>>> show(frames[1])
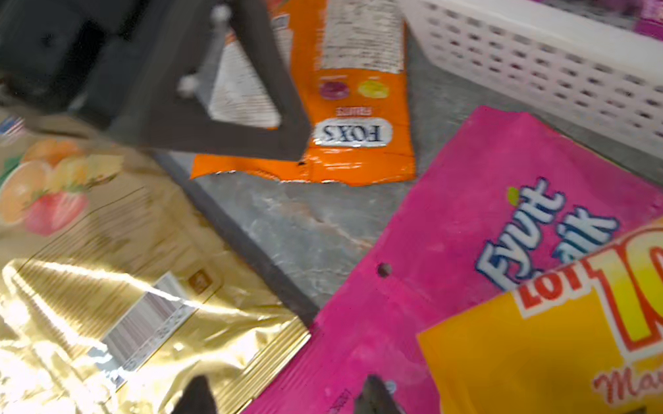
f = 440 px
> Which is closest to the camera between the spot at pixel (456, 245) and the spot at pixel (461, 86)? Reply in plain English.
It looks like the spot at pixel (456, 245) is nearer.
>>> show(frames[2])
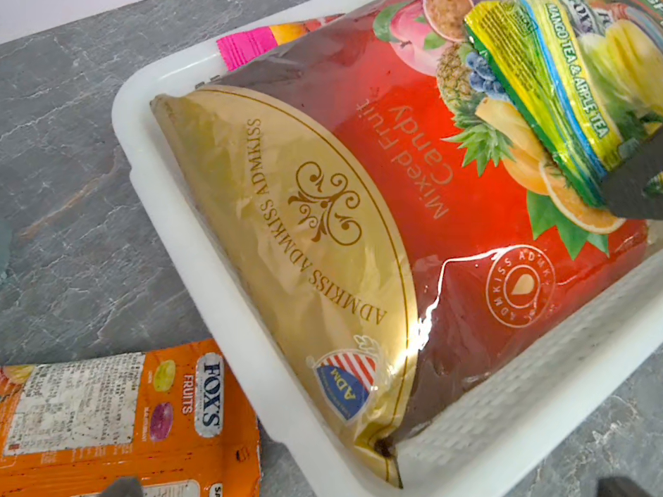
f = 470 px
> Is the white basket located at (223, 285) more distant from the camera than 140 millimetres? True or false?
True
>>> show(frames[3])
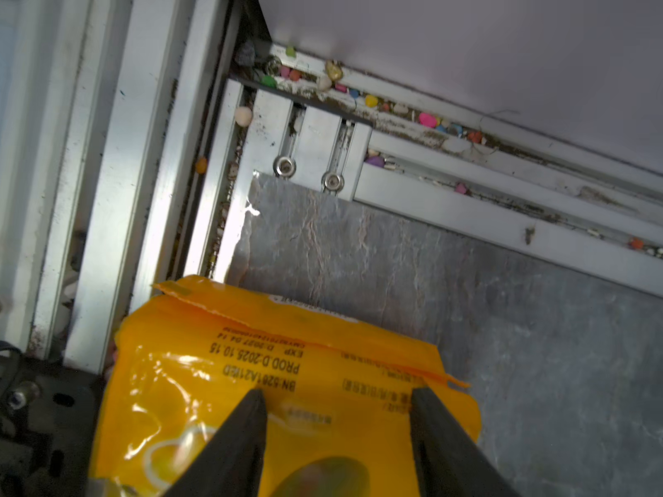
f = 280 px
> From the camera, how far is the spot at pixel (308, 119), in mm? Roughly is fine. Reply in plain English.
164 millimetres or so.
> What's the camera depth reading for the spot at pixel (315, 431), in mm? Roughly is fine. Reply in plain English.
That's 98 millimetres.
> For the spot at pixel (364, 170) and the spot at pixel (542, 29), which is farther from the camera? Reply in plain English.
It's the spot at pixel (364, 170).
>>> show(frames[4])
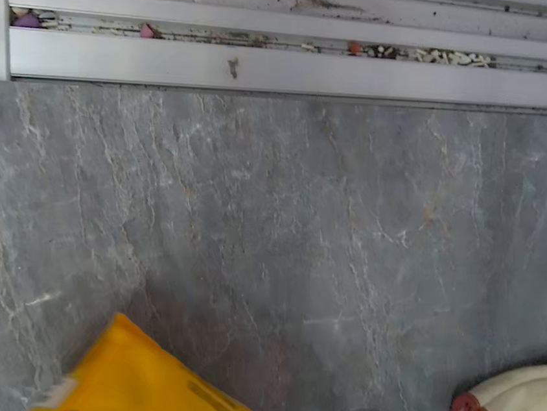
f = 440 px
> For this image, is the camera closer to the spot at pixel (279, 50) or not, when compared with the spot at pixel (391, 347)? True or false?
True
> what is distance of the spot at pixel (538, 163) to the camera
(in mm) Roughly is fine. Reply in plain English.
Depth: 300 millimetres.
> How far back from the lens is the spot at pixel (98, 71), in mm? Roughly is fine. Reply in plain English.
About 204 millimetres from the camera.
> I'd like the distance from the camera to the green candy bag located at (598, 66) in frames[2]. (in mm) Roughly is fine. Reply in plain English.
That's 212 millimetres.
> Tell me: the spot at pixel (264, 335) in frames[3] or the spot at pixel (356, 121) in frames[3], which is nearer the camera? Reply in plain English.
The spot at pixel (264, 335) in frames[3] is closer to the camera.
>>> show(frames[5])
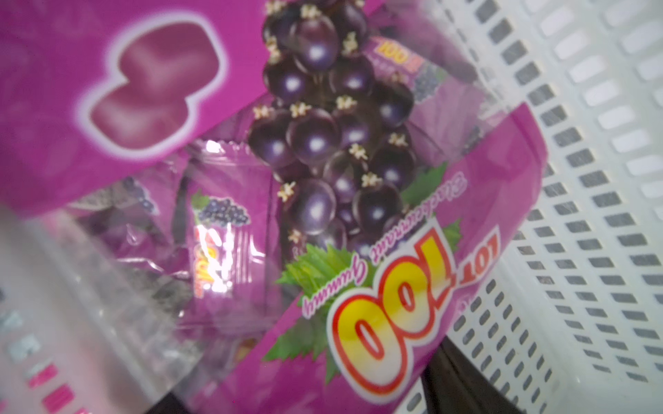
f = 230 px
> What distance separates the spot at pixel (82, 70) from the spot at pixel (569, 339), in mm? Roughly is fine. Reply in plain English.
Straight line: 271 millimetres.
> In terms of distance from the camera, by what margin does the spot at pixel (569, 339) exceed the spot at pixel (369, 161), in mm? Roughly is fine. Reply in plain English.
92 millimetres, approximately.
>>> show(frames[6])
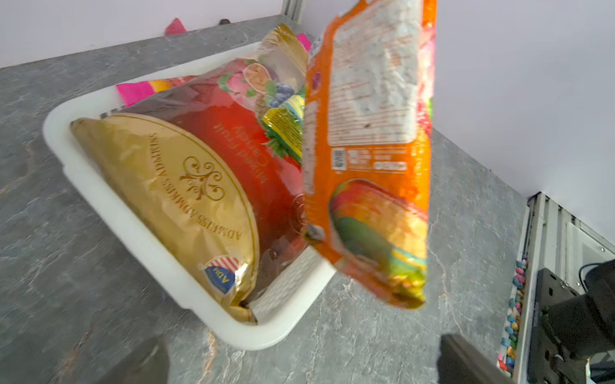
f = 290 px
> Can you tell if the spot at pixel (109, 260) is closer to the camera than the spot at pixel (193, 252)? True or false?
False
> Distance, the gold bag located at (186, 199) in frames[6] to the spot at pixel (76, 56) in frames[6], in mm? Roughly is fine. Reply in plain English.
Close to 384 millimetres.
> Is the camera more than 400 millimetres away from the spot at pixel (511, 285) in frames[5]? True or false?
False
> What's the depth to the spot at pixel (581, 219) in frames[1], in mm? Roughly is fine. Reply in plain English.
About 218 millimetres.
